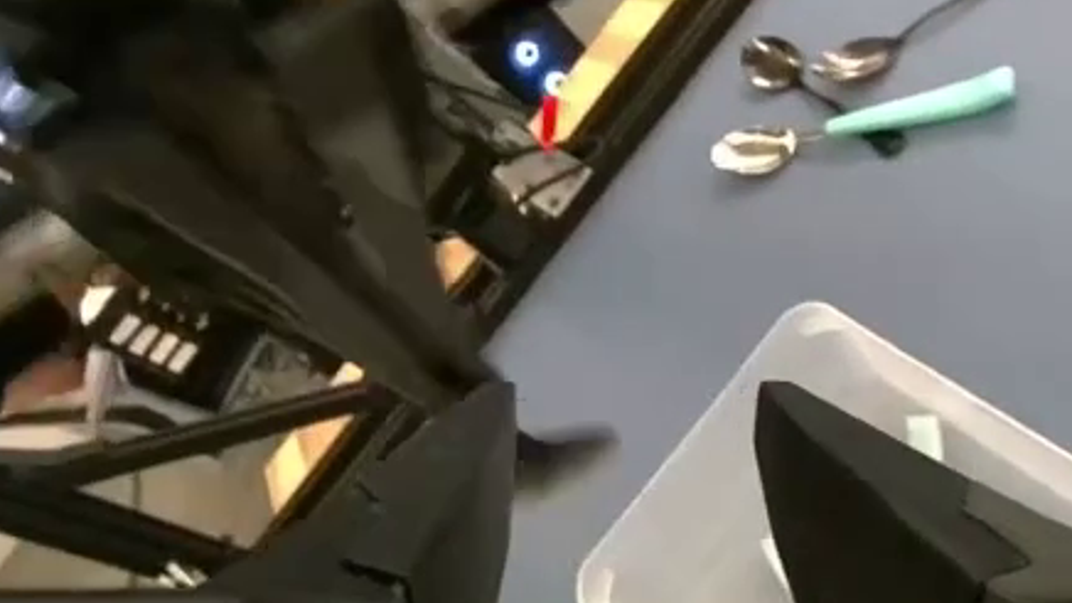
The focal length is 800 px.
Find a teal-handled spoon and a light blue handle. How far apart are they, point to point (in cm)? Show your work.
Teal-handled spoon: at (756, 148), depth ≈ 54.4 cm
Light blue handle: at (952, 104), depth ≈ 45.0 cm
Gap across the image ≈ 9.2 cm
Depth gap = 54.4 − 45.0 = 9.4 cm
Straight-line distance = √(gap across the image² + depth gap²) = √(9.2² + 9.4²) = 13.2 cm
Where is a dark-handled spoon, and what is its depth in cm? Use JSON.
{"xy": [770, 57], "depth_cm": 57.6}
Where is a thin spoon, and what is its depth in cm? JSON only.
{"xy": [864, 60], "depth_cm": 52.2}
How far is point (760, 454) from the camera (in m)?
0.107
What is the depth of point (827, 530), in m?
0.085
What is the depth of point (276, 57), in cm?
14.3
